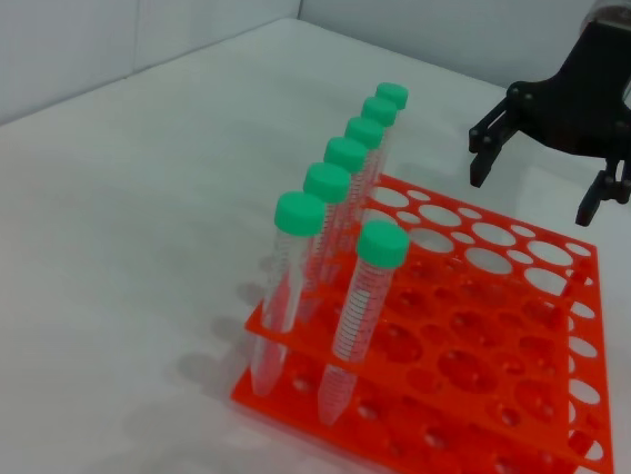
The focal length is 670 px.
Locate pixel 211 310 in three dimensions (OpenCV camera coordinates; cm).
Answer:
(-6.1, 4.4, 39.7)

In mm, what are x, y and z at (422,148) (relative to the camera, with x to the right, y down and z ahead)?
(107, -88, 677)

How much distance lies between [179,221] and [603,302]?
31.5 centimetres

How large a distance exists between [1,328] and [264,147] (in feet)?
0.996

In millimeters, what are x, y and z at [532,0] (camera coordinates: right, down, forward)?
(276, -301, 876)

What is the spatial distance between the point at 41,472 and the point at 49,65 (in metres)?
0.370

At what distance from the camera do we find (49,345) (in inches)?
13.59

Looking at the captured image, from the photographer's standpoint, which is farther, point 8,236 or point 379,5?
point 379,5

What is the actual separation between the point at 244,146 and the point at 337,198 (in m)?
0.291

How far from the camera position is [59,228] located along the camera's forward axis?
429mm

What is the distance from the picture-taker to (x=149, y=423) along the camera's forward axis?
32.0 cm

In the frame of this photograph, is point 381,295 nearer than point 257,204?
Yes

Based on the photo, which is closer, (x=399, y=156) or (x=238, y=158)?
(x=238, y=158)

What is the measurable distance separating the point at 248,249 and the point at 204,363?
115mm

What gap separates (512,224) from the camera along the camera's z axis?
1.522 ft

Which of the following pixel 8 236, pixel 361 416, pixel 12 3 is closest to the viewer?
pixel 361 416

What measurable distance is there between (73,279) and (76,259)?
0.78 inches

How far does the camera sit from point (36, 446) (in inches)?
11.61

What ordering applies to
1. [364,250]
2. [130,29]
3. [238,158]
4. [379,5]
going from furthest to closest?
[379,5] → [130,29] → [238,158] → [364,250]

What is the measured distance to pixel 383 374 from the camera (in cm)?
30.8

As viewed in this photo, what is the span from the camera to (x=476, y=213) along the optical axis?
1.576 ft

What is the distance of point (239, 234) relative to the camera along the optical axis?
47.3 cm

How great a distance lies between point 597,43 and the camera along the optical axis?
1.537ft
